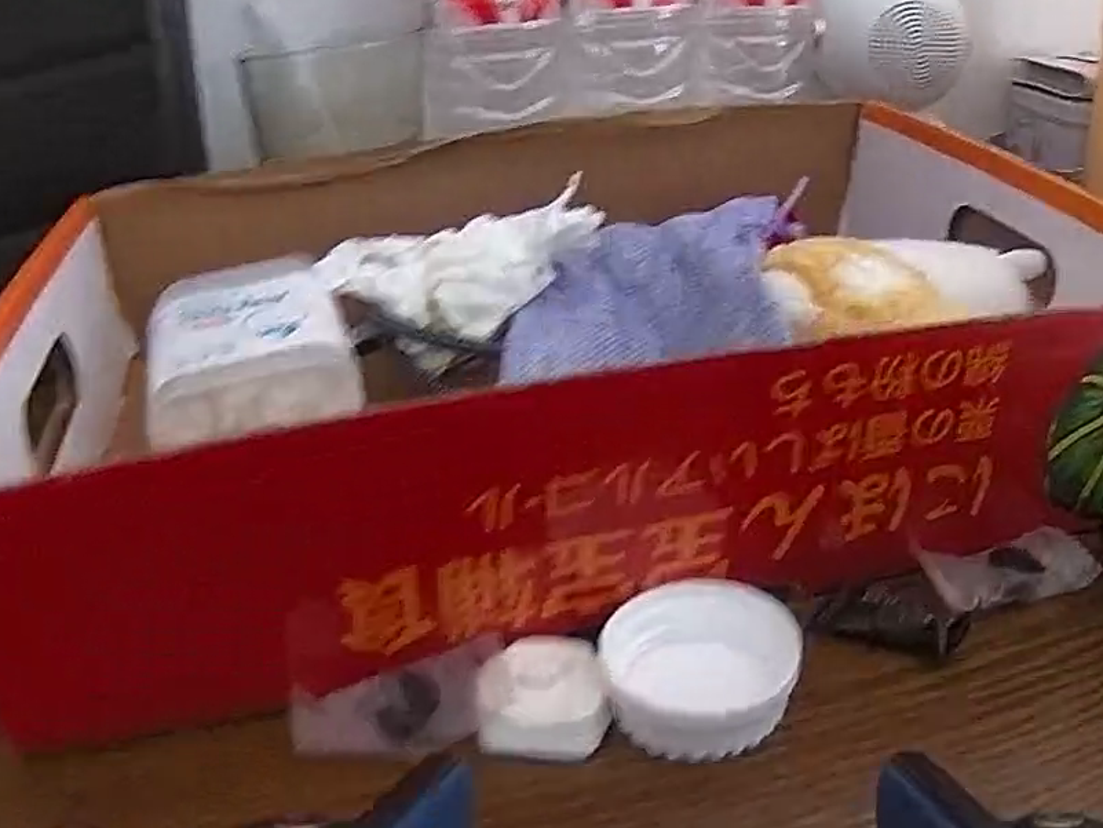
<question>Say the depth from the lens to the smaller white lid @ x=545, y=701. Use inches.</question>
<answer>8.2 inches</answer>
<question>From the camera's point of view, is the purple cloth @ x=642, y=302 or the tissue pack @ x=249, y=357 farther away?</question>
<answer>The purple cloth</answer>
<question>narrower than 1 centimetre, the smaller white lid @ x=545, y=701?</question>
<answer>No</answer>
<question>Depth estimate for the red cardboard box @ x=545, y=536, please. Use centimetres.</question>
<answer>21.0 centimetres</answer>
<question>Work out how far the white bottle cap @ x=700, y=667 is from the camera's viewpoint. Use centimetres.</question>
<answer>20.8 centimetres</answer>
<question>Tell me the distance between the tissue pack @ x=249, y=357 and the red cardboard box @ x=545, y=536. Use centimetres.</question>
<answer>12.4 centimetres</answer>
